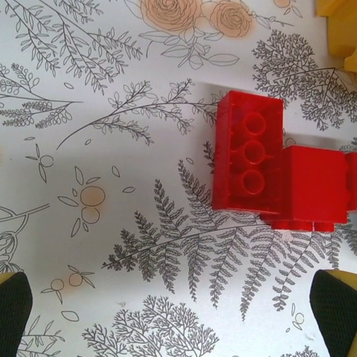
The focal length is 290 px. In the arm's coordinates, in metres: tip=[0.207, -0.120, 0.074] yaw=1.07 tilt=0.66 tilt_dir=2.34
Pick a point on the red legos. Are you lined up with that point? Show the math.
Red legos: at (251, 160)
Going straight down, the gripper lands at: (143, 263)
Offset right in the image ≈ 0.056 m
Offset up in the image ≈ 0.054 m
Image right, in the arm's axes = (cos(yaw), sin(yaw)) = (cos(1.07), sin(1.07)) = (0.480, 0.877)
Image up, in the arm's axes = (-sin(yaw), cos(yaw)) = (-0.877, 0.480)
Move = offset right * image right + offset up * image up = 0.056 * (0.480, 0.877) + 0.054 * (-0.877, 0.480) = (-0.020, 0.075) m
Goal = tip + move = (0.207, -0.120) + (-0.020, 0.075) = (0.187, -0.045) m
Distance to move = sqrt((-0.020)^2 + 0.075^2) = 0.078 m
Lined up (within 0.02 m)? 0.078 >= 0.02, so no
